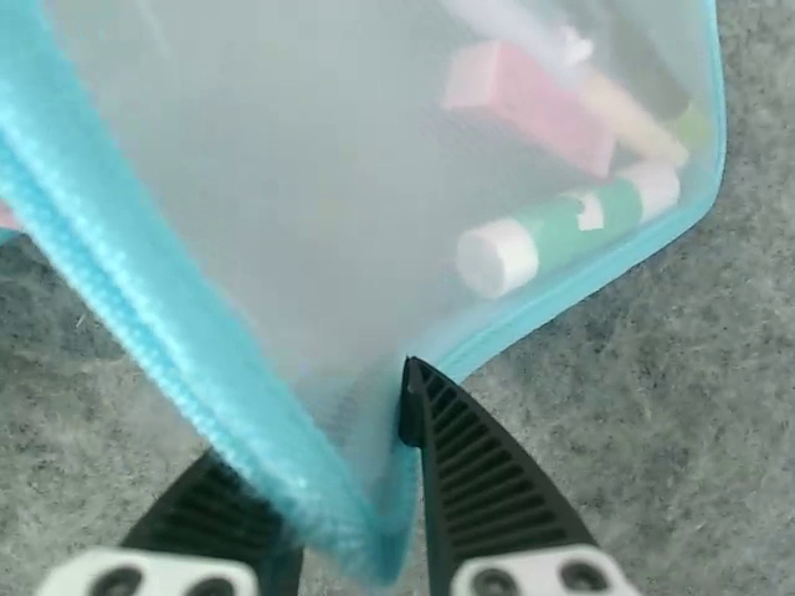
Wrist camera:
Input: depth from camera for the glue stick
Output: About 6.9 in.
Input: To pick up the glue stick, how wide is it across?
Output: About 0.8 in.
